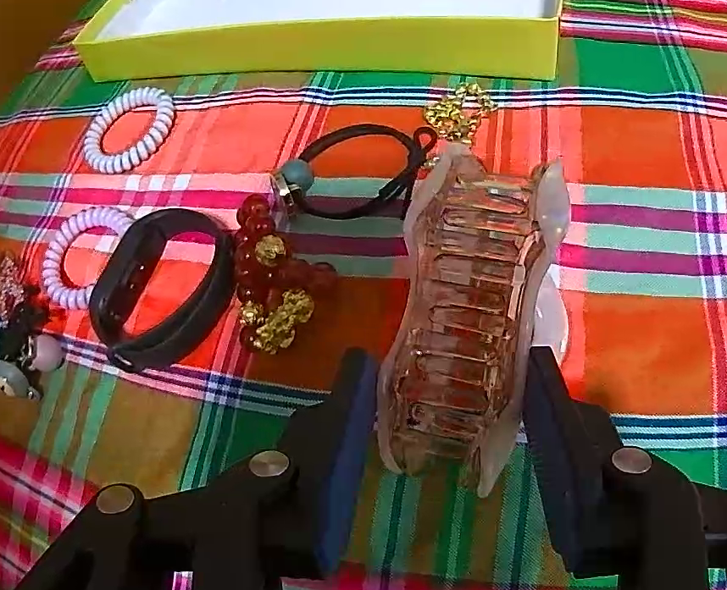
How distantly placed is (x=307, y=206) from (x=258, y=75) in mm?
95

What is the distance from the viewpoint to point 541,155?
0.186 metres

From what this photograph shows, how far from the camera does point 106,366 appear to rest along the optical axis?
0.624 ft

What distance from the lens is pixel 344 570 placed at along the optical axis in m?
0.140

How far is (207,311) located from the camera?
179mm

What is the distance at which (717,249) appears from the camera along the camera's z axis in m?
0.153

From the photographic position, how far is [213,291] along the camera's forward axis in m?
0.181

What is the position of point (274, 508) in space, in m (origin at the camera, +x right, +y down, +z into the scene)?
(-0.014, 0.033, 0.075)

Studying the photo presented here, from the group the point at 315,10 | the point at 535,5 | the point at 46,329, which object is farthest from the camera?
the point at 315,10

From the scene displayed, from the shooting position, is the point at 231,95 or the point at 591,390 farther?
the point at 231,95

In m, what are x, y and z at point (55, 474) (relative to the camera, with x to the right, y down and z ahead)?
(-0.125, 0.074, 0.174)

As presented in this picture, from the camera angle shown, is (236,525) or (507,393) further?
(507,393)

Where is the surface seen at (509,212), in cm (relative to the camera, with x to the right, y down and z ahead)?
(3.5, -2.0, 12.2)

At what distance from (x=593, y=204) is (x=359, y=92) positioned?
115 millimetres

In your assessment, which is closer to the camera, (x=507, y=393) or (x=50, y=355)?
(x=507, y=393)

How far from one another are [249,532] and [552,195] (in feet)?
0.329

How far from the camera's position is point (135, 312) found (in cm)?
19.3

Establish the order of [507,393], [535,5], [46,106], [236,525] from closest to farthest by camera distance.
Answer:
[236,525], [507,393], [535,5], [46,106]

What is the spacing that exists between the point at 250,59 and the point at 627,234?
191mm

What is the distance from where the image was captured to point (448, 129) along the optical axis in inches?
7.93

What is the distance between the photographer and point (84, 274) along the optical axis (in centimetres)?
21.5

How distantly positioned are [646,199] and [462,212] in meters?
0.090

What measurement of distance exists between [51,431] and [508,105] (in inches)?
9.27
